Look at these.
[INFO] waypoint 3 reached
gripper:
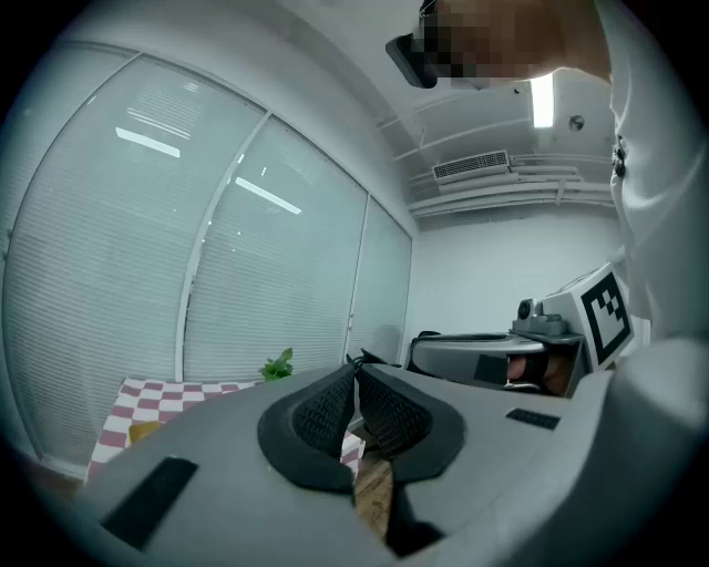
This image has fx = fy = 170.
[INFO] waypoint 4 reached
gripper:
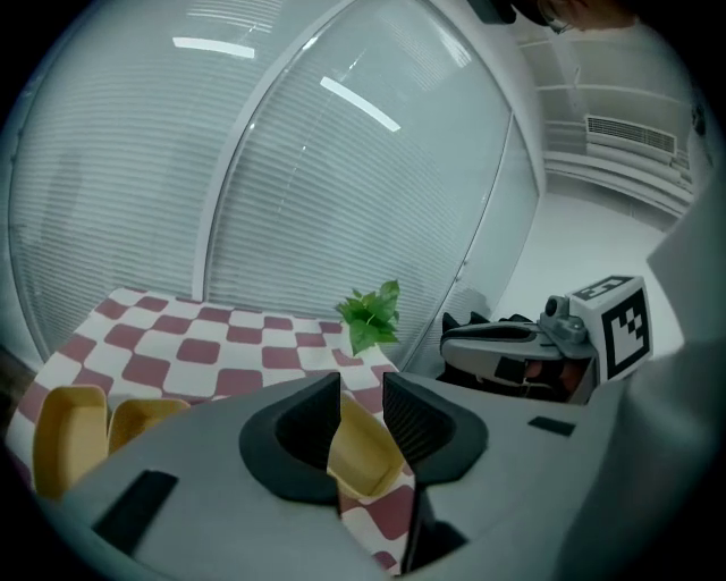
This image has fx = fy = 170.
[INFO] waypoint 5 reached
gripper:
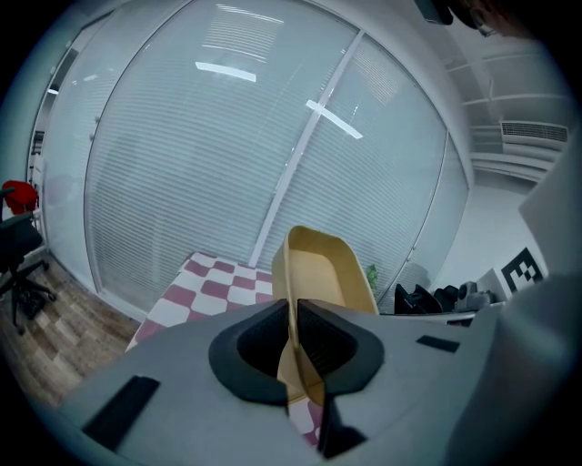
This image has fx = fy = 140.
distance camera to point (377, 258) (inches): 32
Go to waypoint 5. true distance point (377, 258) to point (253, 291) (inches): 31
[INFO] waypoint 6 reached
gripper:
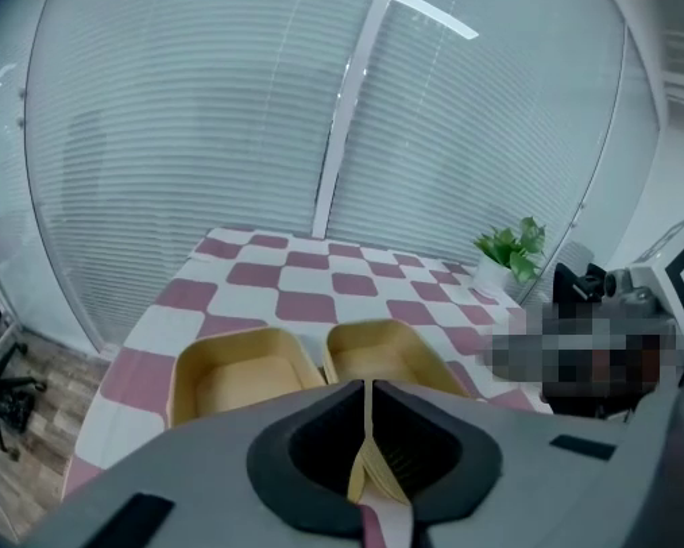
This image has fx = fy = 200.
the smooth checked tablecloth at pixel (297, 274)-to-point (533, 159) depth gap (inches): 4
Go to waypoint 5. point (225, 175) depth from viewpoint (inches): 19
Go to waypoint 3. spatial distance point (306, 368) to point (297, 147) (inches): 62
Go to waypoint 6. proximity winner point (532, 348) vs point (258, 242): point (532, 348)
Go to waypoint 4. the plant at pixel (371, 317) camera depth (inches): 15
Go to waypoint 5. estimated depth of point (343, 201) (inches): 25
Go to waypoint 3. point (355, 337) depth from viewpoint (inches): 55
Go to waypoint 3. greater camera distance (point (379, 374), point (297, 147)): point (297, 147)
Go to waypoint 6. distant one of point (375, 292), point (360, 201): point (360, 201)
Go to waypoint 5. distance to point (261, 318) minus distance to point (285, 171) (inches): -17
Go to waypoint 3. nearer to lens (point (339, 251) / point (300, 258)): point (300, 258)
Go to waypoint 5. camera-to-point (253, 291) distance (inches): 18
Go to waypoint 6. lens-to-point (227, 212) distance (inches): 19
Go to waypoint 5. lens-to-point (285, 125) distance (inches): 19
